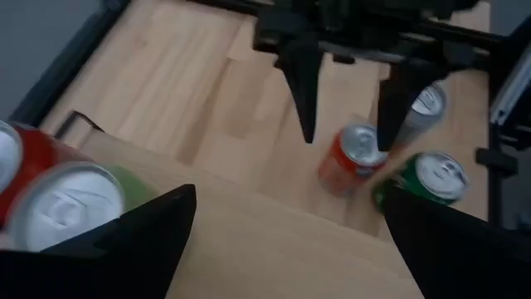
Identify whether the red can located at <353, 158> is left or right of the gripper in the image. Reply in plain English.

To bring the tool in line with the red can located at <353, 158>, nudge it right.

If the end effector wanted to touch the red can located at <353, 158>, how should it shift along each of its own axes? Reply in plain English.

The TCP reaches the red can located at <353, 158> after a tool-frame translation of 83 mm to the right, 52 mm down and 179 mm forward.

